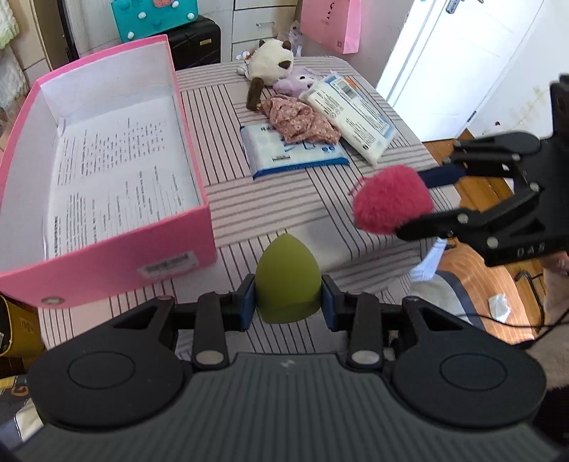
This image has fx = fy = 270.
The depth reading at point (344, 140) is 361 mm.
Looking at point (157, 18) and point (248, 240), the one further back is point (157, 18).
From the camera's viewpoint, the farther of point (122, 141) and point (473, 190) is point (473, 190).
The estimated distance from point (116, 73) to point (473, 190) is 1708 mm.
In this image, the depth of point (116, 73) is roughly 272 mm.
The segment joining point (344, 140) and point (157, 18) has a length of 819 mm.
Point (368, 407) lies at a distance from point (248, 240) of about 235 mm.
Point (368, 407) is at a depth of 40 mm.
